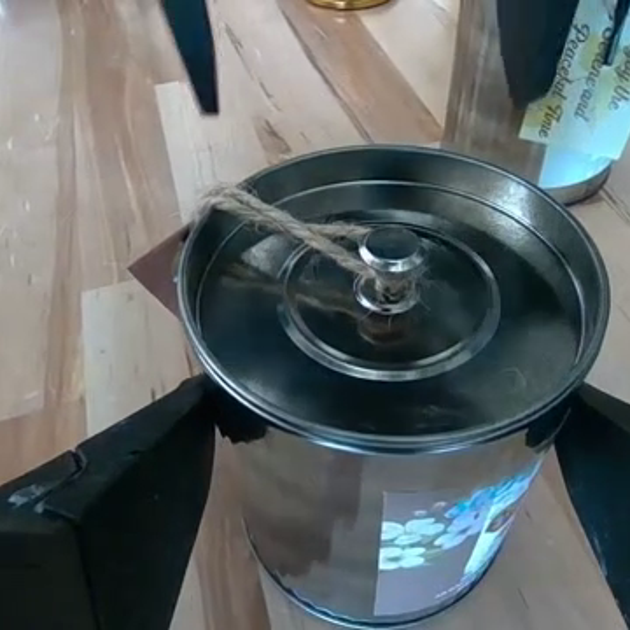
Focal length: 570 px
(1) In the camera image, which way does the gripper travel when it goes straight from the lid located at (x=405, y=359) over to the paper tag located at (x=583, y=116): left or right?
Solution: right
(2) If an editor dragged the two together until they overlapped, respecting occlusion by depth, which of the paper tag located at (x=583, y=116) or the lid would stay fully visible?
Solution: the lid
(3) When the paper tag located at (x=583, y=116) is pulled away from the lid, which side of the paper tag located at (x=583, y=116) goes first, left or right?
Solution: right
